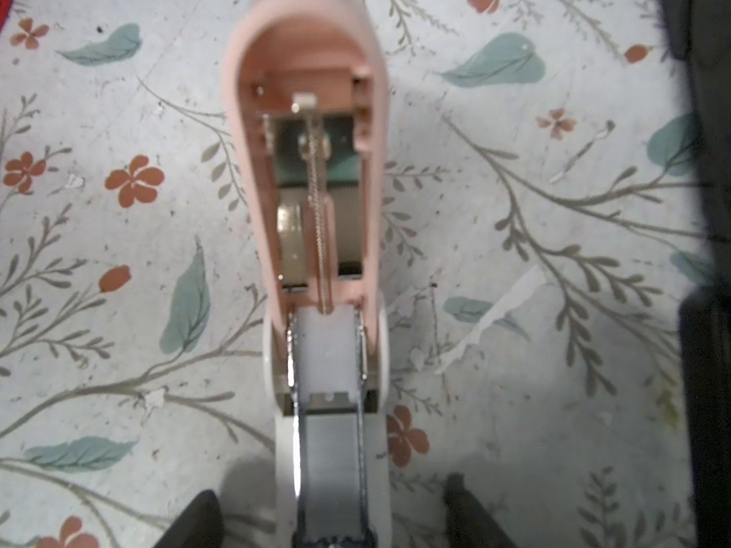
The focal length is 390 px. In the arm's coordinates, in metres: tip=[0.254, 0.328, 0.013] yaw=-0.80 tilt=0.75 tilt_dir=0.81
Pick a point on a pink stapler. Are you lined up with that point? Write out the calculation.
Pink stapler: at (312, 243)
Where the gripper would land if lowered straight down: (331, 513)
Error right in the image ~ -0.003 m
Error up in the image ~ 0.052 m
Image right, in the arm's axes = (cos(yaw), sin(yaw)) = (cos(-0.80), sin(-0.80)) = (0.697, -0.717)
Image up, in the arm's axes = (-sin(yaw), cos(yaw)) = (0.717, 0.697)
Move = error right * image right + error up * image up = -0.003 * (0.697, -0.717) + 0.052 * (0.717, 0.697) = (0.035, 0.038) m
Target = tip + move = (0.254, 0.328) + (0.035, 0.038) = (0.289, 0.366) m
Length of the move = sqrt(0.035**2 + 0.038**2) = 0.052 m
Lined up (within 0.02 m)? 0.052 >= 0.02, so no
